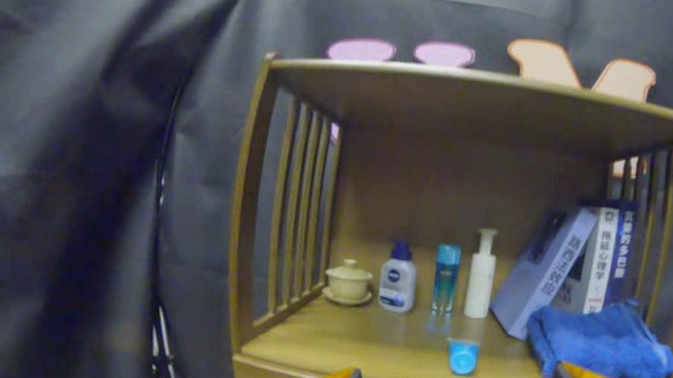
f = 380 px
I'd like to know the distance between the surface at x=567, y=2 and the surface at x=296, y=118. In centimeters, please. Digits only. 72.1
How far apart are the surface at x=425, y=262 and the surface at x=619, y=145 in real space, point to point, in centimeters? Digits only. 43.7
distance camera the surface at x=425, y=262
In centimeters, please. Digits only. 70.5
What is the depth value of the surface at x=567, y=2, in centimeters? Digits only. 68.5
Camera distance of the surface at x=490, y=235, in centimeters? Digits only. 62.2
